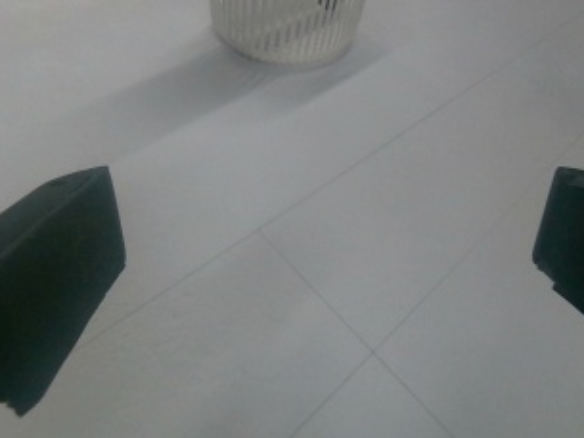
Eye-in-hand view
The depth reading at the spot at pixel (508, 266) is 255mm.
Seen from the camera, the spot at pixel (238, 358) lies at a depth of 201mm.
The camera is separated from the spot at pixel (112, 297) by 208mm.
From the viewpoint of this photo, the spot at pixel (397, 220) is 262mm away.
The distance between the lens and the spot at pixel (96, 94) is 282mm.
